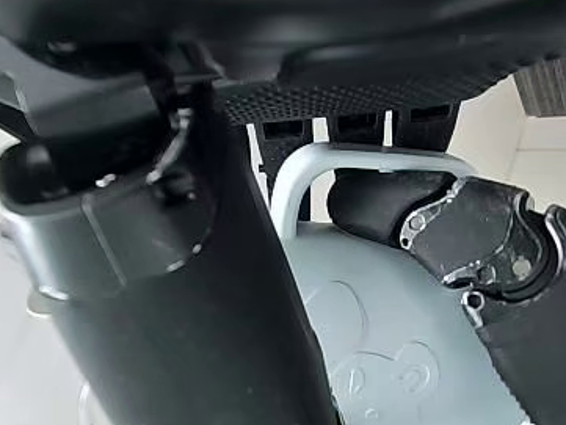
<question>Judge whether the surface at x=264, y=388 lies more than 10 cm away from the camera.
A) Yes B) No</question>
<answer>B)</answer>
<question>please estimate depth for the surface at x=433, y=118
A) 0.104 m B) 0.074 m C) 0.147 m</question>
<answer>A)</answer>
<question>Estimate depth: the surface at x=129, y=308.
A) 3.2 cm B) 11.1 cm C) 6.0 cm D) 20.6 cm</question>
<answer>C)</answer>
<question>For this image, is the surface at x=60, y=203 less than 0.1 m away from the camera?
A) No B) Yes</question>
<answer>B)</answer>
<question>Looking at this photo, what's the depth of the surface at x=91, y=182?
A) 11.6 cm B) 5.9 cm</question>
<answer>B)</answer>
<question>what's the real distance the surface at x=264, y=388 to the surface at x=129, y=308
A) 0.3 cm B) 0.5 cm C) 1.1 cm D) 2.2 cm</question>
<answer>D)</answer>
